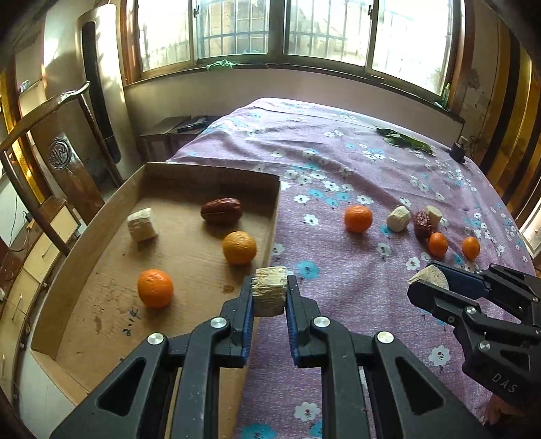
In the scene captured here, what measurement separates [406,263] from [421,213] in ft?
0.298

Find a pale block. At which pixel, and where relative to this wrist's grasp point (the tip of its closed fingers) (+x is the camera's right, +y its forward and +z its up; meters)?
(142, 225), offset (-0.135, 0.060, 0.038)

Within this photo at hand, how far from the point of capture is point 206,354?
61 mm

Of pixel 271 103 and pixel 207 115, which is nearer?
pixel 271 103

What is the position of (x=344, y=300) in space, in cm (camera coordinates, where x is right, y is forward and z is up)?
(7.2, 18.5, -7.1)

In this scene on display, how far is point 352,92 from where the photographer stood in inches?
40.56

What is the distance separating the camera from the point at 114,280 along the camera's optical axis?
6.79 inches

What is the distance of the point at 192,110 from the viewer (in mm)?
1362

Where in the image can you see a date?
(221, 210)

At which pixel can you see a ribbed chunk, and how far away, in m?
[269, 290], 0.103 m

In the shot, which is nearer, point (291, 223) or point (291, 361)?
point (291, 361)

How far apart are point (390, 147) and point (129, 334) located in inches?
24.47

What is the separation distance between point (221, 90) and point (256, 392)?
1.585m

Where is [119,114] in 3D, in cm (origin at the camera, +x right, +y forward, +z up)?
(-125.0, 119.2, 94.1)

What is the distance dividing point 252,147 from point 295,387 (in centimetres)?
38.9

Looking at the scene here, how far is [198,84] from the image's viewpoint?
1195 millimetres

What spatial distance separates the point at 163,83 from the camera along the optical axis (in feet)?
3.945

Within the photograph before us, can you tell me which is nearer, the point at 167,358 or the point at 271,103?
the point at 167,358

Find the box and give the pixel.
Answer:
[210, 177]

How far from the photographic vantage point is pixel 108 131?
3.838 ft

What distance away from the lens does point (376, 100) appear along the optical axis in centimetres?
101.5
